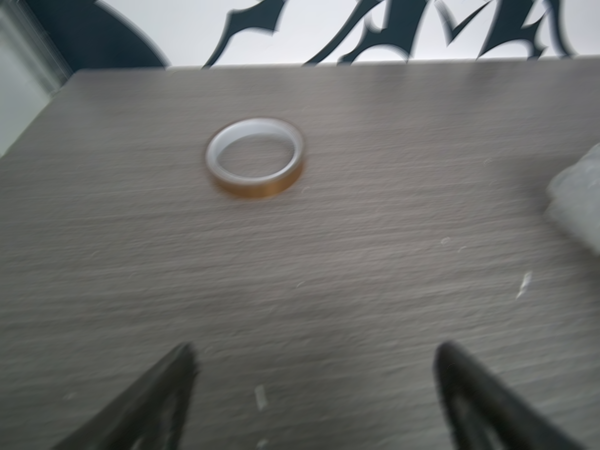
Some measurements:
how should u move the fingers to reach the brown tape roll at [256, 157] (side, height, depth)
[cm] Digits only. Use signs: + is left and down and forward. +5.4, -2.4, +18.4
